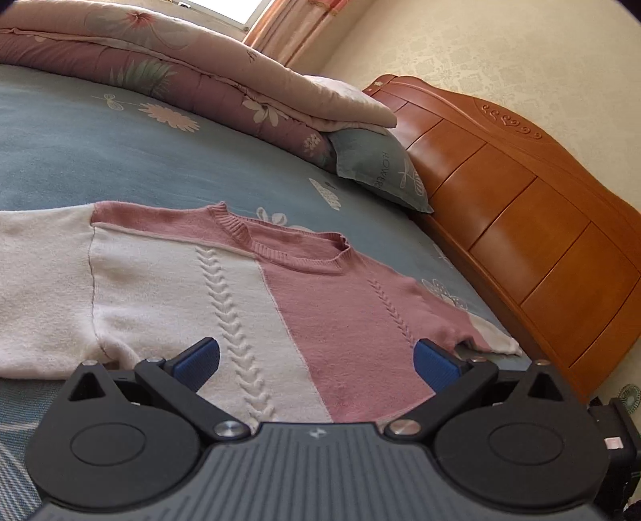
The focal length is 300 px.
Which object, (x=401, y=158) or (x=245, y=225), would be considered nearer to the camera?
(x=245, y=225)

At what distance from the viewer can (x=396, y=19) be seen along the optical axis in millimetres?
1554

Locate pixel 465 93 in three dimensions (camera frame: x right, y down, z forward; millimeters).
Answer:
(735, -880, 1159)

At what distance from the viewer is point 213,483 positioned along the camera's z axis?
0.04 metres

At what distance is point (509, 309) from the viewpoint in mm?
762

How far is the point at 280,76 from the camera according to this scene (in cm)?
70.1

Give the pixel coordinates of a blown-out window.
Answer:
[224,10]

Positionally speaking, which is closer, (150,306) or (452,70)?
(150,306)

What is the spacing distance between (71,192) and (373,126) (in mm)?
943

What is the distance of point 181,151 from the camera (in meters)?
0.42

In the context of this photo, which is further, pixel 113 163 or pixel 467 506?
pixel 113 163

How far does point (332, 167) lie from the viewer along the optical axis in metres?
0.91

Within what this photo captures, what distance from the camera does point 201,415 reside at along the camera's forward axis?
6.4 centimetres

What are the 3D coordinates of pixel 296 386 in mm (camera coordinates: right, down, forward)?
(-15, 86, 211)

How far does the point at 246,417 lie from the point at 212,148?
48.9cm

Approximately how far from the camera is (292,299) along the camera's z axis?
296 mm

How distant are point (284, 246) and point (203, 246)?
0.12m

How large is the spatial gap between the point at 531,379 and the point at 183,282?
23.4cm
